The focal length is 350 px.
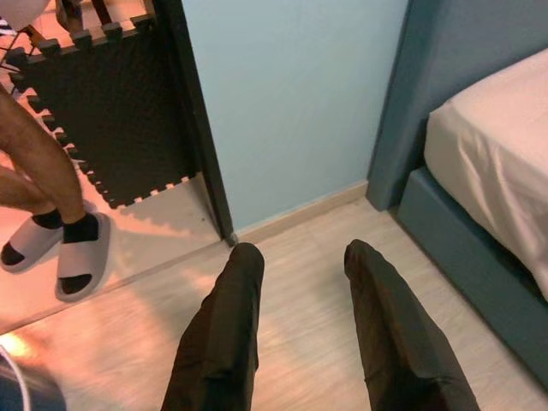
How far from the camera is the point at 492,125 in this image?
612 millimetres

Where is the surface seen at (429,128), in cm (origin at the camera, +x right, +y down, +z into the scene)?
(32.1, -16.2, 73.3)

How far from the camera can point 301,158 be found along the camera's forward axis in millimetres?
799

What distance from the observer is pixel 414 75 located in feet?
2.214

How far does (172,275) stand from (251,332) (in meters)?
0.869

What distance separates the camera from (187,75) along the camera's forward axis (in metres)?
0.553

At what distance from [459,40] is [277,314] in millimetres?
665

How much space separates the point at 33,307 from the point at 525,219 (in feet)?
3.448

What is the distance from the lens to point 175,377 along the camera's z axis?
0.064m

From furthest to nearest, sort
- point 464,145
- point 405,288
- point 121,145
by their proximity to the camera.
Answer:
point 121,145
point 464,145
point 405,288

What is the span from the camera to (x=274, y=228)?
3.053ft

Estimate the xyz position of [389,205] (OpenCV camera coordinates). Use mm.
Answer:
(308, 0, 960)

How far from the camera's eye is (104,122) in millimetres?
729

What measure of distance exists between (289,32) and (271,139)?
0.702 feet

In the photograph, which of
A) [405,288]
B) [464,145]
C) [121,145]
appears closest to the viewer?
[405,288]

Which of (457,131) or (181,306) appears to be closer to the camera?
(457,131)

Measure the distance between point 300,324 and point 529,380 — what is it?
0.486 m

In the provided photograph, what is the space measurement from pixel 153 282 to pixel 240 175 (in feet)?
1.196

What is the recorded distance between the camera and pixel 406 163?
32.58 inches

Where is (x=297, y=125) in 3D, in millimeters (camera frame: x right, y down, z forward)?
(43, -164, 721)

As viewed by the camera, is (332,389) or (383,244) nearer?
(332,389)

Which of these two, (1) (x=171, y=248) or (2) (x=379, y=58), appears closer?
(2) (x=379, y=58)

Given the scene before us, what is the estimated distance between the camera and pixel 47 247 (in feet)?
3.022
